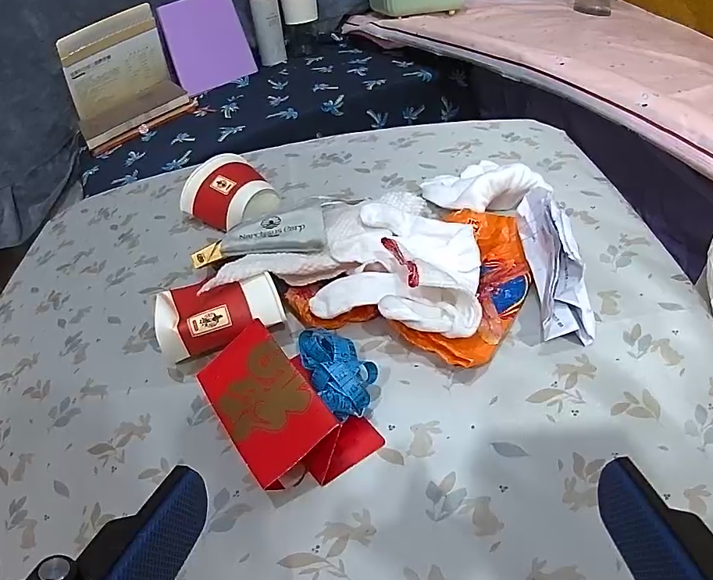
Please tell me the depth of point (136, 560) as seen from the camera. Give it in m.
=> About 0.073 metres
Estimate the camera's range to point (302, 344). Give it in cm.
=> About 29.8 centimetres
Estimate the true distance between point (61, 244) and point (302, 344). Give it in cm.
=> About 39.6 centimetres
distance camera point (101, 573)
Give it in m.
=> About 0.066 metres
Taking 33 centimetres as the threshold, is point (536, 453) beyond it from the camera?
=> Nope
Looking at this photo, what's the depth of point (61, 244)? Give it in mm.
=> About 503 millimetres
